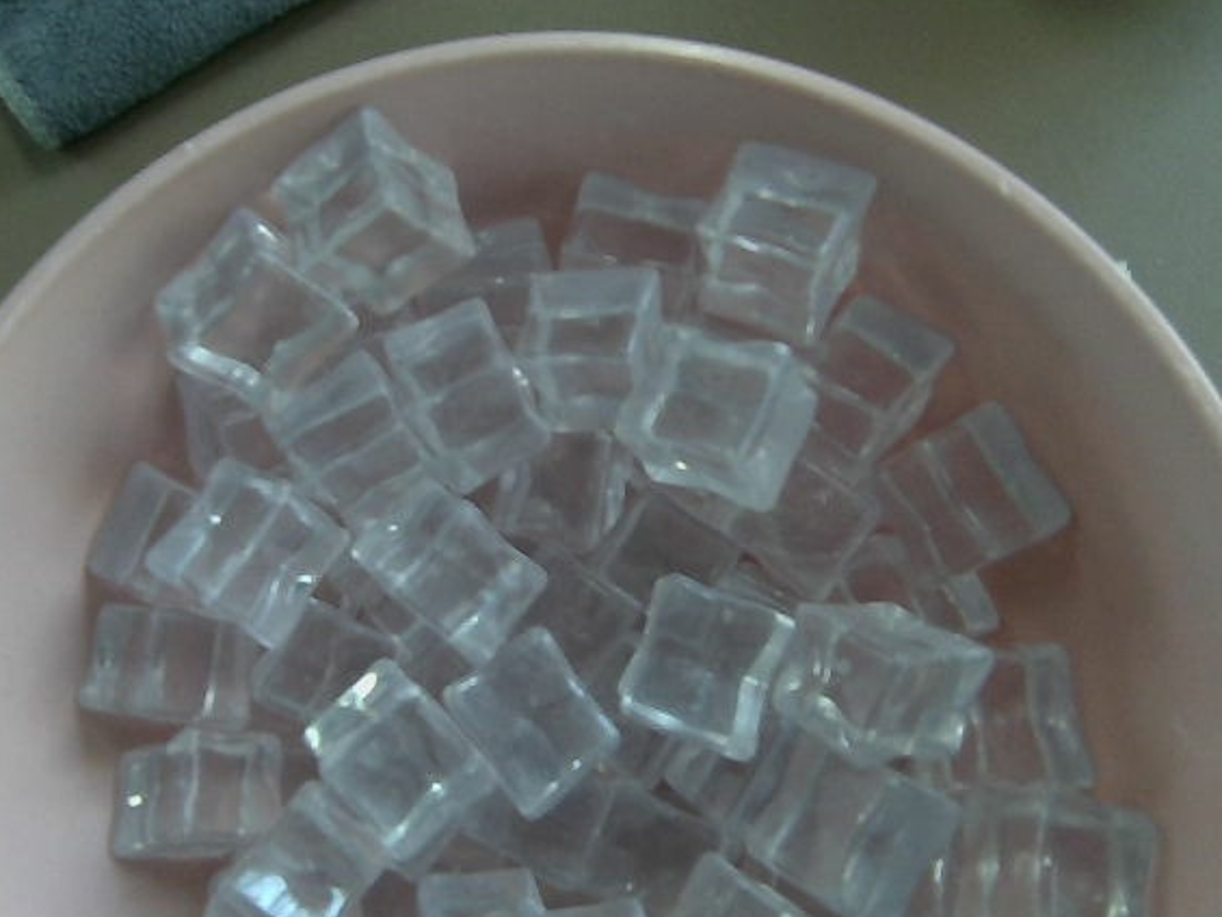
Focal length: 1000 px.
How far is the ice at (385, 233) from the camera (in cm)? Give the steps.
Physical span ≈ 2.8 cm
Edges: (314, 145), (427, 285)
Span in the image = √((427 − 314)² + (285 − 145)²) = 180 px
Distance = focal length × physical span / span in the image = 1000 × 2.8 / 180 = 15.6 cm
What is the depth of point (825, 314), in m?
0.165
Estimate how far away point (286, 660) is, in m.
0.177
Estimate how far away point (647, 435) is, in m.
0.166
